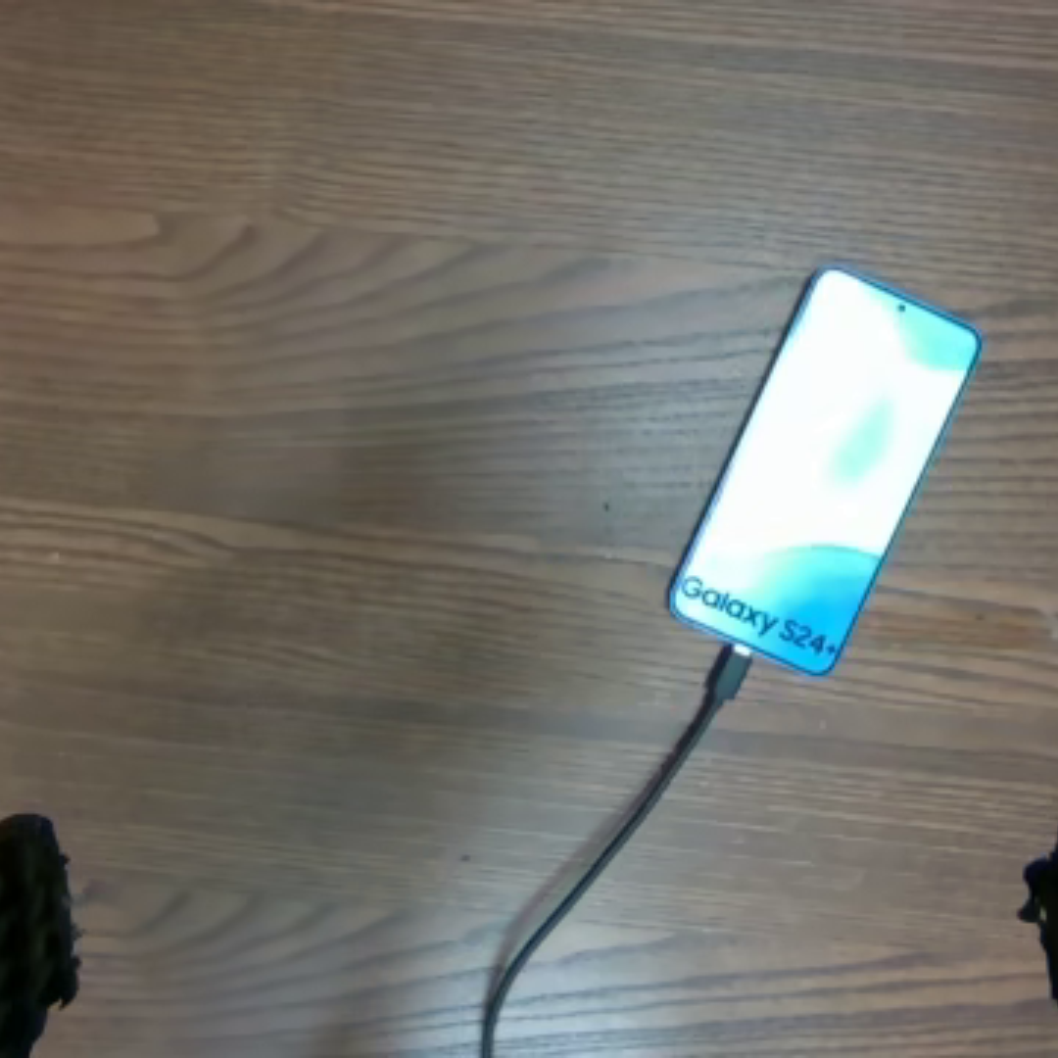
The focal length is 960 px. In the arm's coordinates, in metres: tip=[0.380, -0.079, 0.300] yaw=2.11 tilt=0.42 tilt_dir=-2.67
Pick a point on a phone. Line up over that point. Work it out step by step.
Phone: pixel (871, 368)
Going straight down, the gripper lands at: (506, 586)
Offset right in the picture ≈ 0.149 m
Offset up in the picture ≈ 0.091 m
Picture right, in the arm's axes = (cos(yaw), sin(yaw)) = (cos(2.11), sin(2.11)) = (-0.513, 0.858)
Picture up, in the arm's axes = (-sin(yaw), cos(yaw)) = (-0.858, -0.513)
Move = offset right × picture right + offset up × picture up = 0.149 × (-0.513, 0.858) + 0.091 × (-0.858, -0.513) = (-0.155, 0.081) m
Target = tip + move = (0.380, -0.079) + (-0.155, 0.081) = (0.225, 0.002) m
Distance to move = √((-0.155)² + 0.081²) = 0.175 m
Already lined up (within 0.02 m)? 0.175 ≥ 0.02, so no
